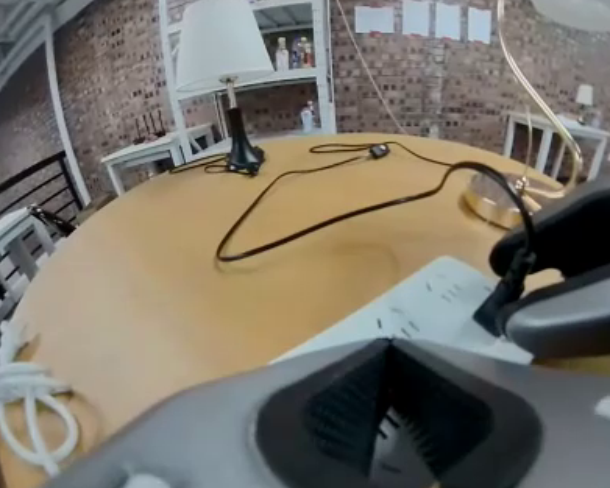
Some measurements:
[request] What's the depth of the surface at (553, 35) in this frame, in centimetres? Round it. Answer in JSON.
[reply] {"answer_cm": 76}
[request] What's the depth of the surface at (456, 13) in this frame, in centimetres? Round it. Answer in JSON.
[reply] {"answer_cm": 98}
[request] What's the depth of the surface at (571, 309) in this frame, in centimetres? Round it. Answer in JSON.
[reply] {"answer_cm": 4}
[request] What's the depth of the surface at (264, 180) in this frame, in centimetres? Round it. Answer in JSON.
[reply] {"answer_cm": 43}
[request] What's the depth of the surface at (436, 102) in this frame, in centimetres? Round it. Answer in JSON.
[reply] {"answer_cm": 142}
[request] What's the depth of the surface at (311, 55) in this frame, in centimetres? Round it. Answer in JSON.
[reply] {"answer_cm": 110}
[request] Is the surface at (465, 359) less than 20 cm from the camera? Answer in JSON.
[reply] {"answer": true}
